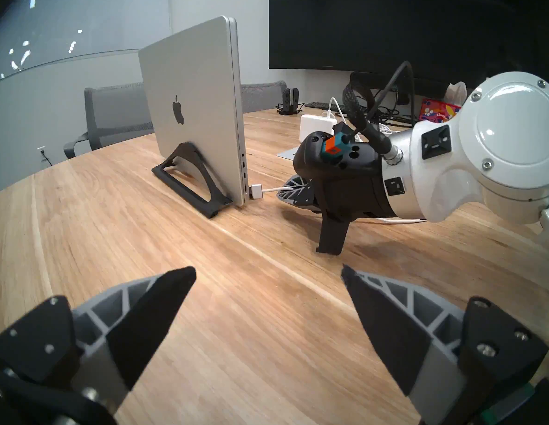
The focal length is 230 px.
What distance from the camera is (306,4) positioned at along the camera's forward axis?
101.9 centimetres

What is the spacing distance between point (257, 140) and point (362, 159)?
490mm

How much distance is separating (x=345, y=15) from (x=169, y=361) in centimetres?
140.0

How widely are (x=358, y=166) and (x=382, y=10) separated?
3.861 feet

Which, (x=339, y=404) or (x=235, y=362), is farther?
(x=235, y=362)

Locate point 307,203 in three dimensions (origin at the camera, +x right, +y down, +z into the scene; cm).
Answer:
(4.1, -1.0, 27.0)

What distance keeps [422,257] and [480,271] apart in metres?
0.074

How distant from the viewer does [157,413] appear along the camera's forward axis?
119 millimetres

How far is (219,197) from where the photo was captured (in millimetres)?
316

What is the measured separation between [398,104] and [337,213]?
114.6 centimetres

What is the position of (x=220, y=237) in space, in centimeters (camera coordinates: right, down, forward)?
(-6.5, 3.0, 27.4)

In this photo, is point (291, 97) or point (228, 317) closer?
point (228, 317)

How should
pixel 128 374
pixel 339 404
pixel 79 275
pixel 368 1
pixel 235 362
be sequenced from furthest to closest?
pixel 368 1, pixel 79 275, pixel 235 362, pixel 339 404, pixel 128 374

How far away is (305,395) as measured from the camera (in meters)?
0.137

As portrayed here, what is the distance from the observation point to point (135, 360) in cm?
6.6

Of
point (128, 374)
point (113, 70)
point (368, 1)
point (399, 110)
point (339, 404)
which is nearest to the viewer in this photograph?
point (128, 374)

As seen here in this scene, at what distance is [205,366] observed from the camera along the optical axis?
151mm

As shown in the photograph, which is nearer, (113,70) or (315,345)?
(315,345)

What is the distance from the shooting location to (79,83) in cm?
157.3

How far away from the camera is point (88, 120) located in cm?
110.6

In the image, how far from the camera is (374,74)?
1.012 meters

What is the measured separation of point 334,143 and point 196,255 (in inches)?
7.23

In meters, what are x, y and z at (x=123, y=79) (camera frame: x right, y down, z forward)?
(-1.415, -1.256, 1.844)
